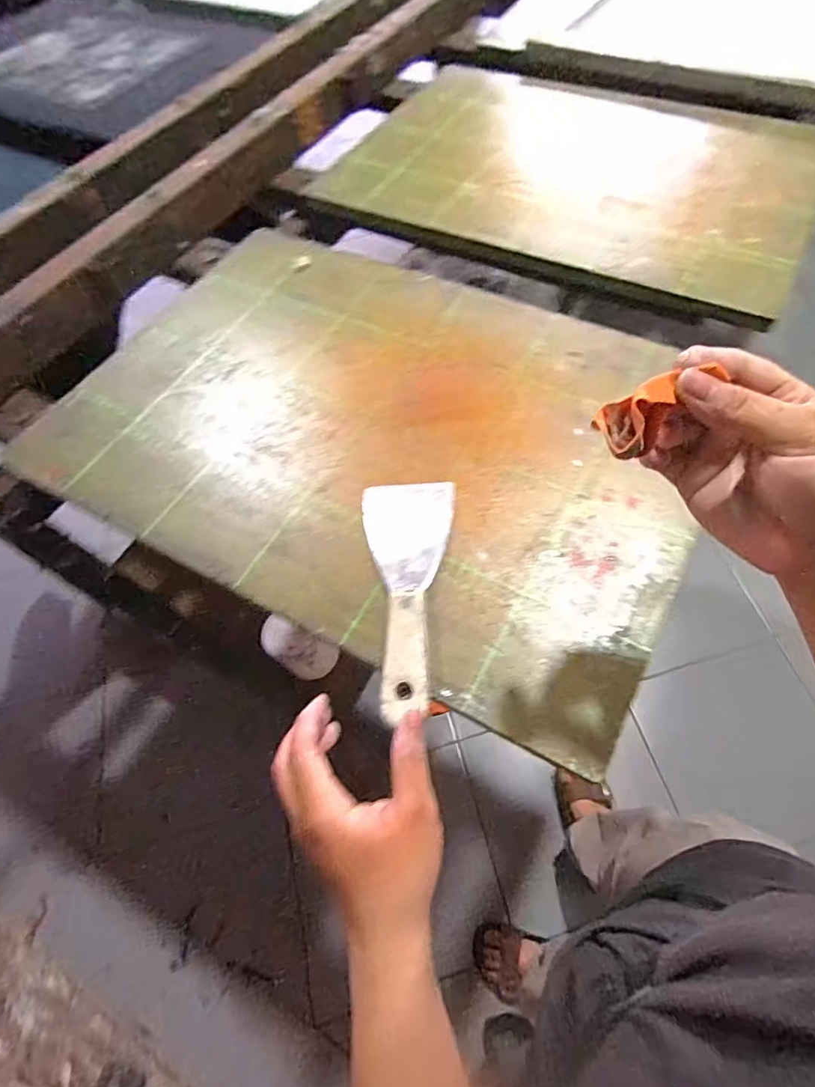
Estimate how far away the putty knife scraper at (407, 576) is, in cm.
40.6
